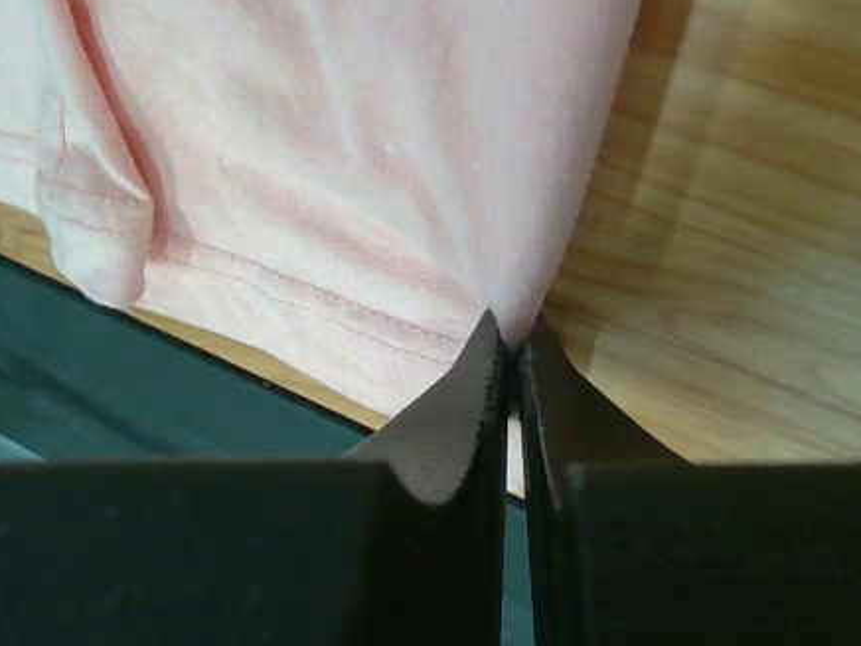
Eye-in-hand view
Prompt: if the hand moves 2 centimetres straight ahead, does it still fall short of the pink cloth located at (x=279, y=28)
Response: yes

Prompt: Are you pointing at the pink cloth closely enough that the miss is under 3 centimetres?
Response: no

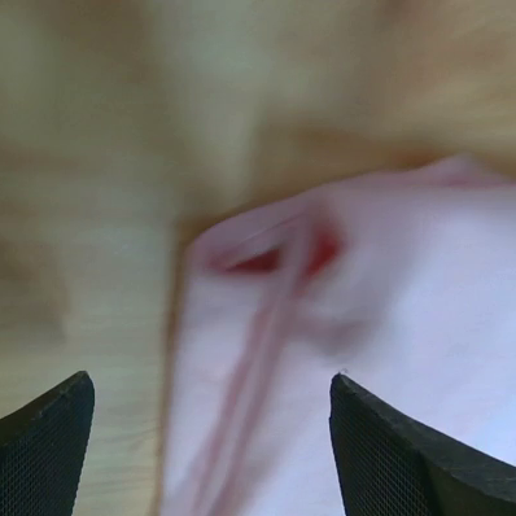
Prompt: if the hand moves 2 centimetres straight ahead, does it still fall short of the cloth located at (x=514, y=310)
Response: yes

